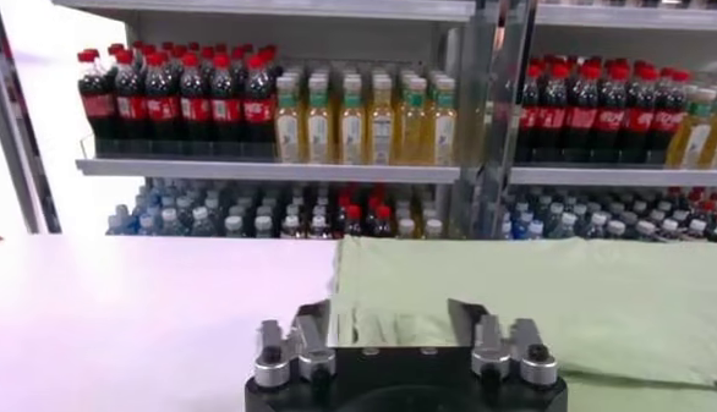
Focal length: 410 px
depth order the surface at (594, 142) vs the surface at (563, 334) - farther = the surface at (594, 142)
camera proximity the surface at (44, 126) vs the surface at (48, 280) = the surface at (48, 280)
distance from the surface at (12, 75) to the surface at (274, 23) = 626 millimetres
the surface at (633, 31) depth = 1177 millimetres
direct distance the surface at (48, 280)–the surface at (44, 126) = 1553 millimetres
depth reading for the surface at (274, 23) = 1163 millimetres
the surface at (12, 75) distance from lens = 790 millimetres
